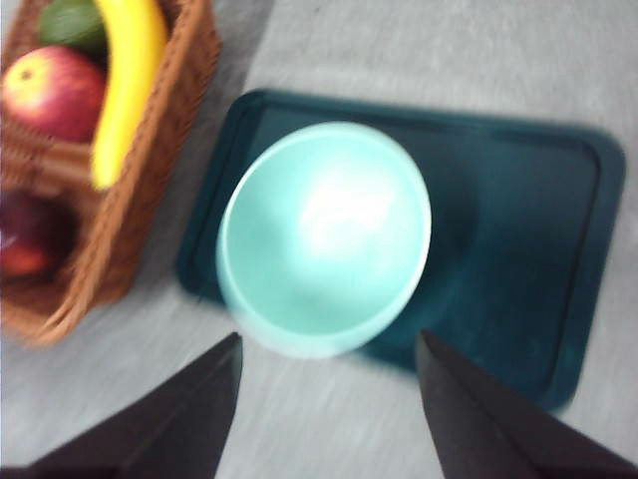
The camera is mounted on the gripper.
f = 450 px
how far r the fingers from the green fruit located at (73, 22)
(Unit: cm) 35.3
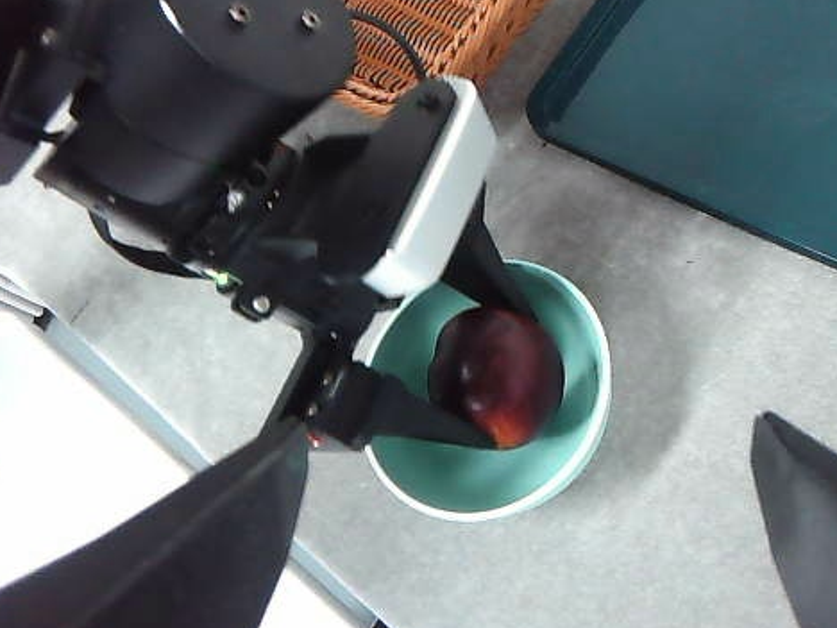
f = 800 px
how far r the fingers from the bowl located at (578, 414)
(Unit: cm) 24.3
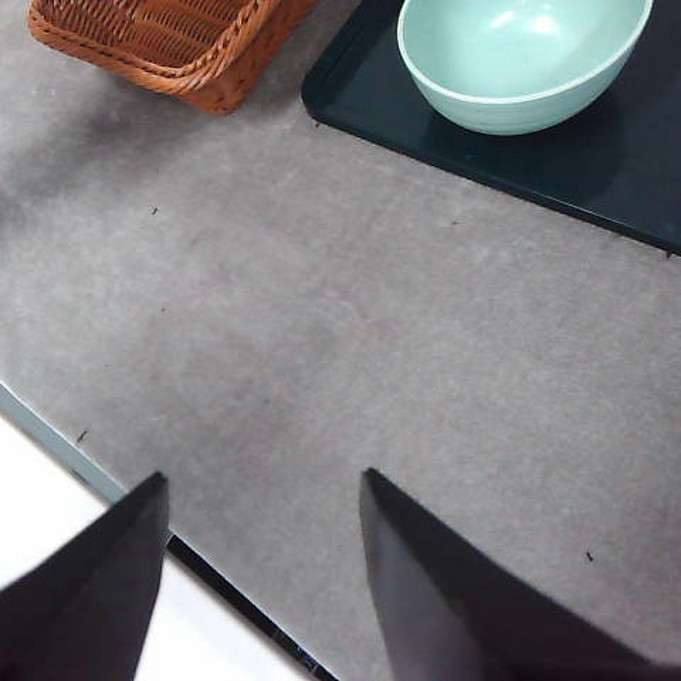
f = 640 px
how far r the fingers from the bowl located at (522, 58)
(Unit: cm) 34.7
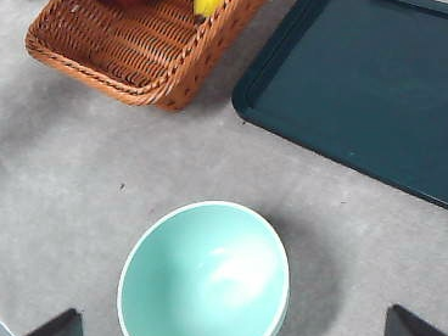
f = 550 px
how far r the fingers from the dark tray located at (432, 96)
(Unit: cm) 34.5
